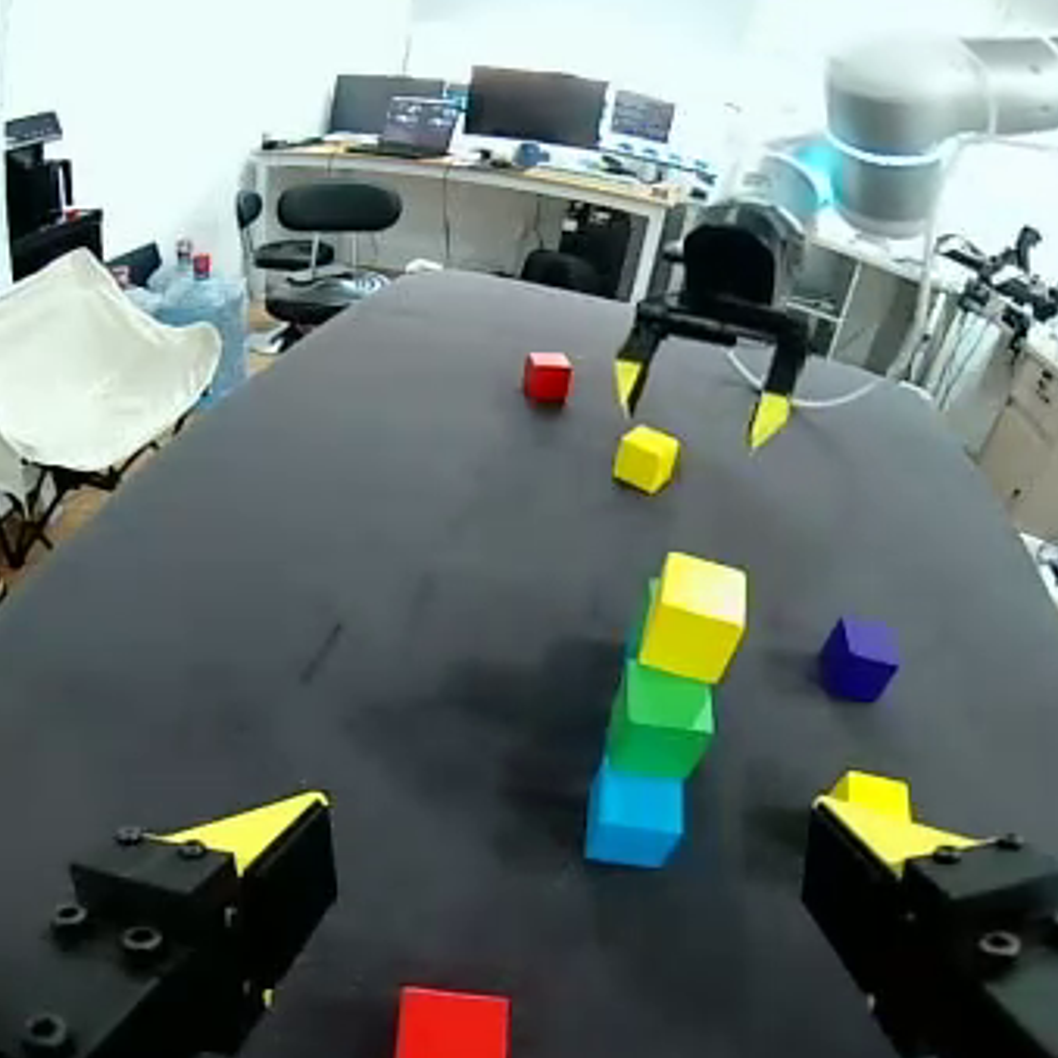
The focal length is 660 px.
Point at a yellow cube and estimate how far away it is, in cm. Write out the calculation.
Position in the image: (694, 631)
Edges: (680, 676), (713, 562)
Size in the image = √((713 − 680)² + (676 − 562)²) = 119 px
True size ≈ 4.2 cm
Depth = focal length × true size / size in the image = 660 × 4.2 / 119 = 23.3 cm
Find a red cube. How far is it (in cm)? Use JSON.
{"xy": [450, 1034], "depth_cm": 14.9}
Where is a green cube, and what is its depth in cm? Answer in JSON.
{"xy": [656, 738], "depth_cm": 21.8}
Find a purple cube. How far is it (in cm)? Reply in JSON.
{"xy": [859, 653], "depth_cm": 30.5}
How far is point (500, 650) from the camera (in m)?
0.31
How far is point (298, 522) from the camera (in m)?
0.35
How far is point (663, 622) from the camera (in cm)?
21.9
